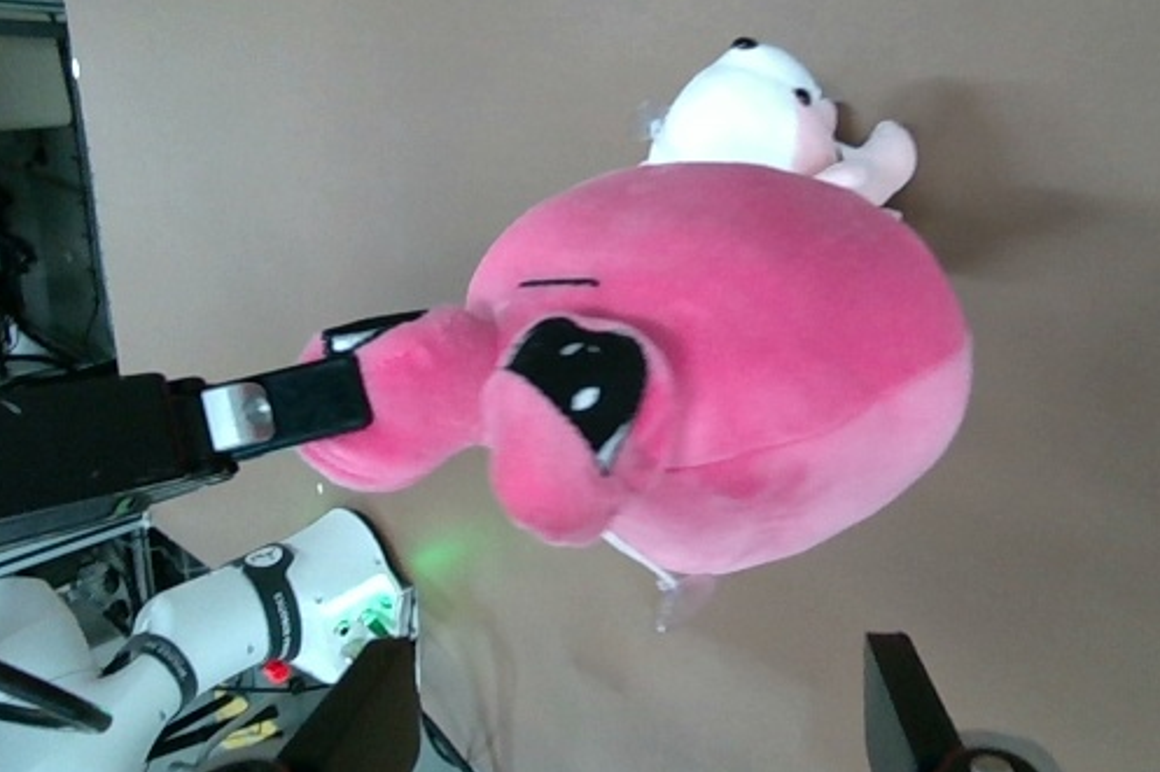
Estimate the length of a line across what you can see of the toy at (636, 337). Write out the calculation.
Actual span ≈ 12.5 cm
Edges: (542, 204), (792, 556)
Span in the image = √((792 − 542)² + (556 − 204)²) = 432 px
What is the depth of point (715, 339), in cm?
23.4
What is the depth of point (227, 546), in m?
1.348
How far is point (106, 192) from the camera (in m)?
1.347
